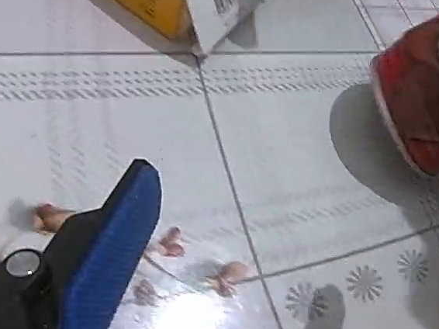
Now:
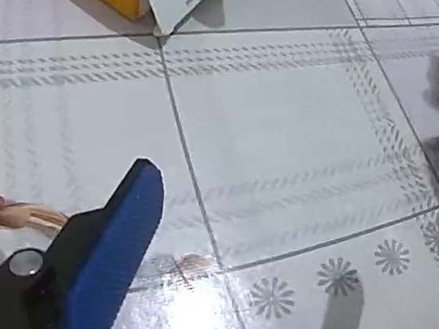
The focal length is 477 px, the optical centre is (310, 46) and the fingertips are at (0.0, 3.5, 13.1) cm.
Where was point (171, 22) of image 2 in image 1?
[210, 43]
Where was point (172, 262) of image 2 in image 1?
[216, 268]
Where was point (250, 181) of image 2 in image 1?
[284, 193]
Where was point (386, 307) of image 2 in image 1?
[406, 313]
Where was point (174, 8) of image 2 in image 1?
[214, 29]
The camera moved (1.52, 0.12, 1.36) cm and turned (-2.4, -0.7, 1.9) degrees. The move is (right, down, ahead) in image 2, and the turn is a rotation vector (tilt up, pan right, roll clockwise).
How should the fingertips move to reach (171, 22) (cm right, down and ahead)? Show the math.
Match in image 1: (210, 43)
Lens distortion: small
With the camera's turn undone = (210, 43) rotated by (2.4, 0.7, -1.9) degrees = (216, 26)
Shift in x = 216 − 171 = 45 px
Pixels from centre = 216 − 310 = -94 px
Depth = (focal length × move right − pixels from centre × move ahead) ÷ shift = (477 × 1.52 − (-94) × 1.36) ÷ 45 = (725.04 − (-127.84)) ÷ 45 = 852.88 ÷ 45 = 19.0 cm
Right of the camera ≈ -5.7 cm
Down from the camera ≈ -1.0 cm
From the fingertips = (right, down, depth) − fingertips = (-5.7, -1.0, 19.0) − (0.0, 3.5, 13.1) = (-5.7, -4.5, 5.9) cm
Is that point where the fingertips would close? no
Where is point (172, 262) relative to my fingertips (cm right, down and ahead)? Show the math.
Match in image 1: (216, 268)
Lens distortion: too large to triangulate
Depth ≈ 13.3 cm
Right of the camera ≈ -4.3 cm
Down from the camera ≈ 6.7 cm
From the fingertips = (right, down, depth) − fingertips = (-4.3, 6.7, 13.3) − (0.0, 3.5, 13.1) = (-4.3, 3.2, 0.2) cm
Is that point where the fingertips would close? no
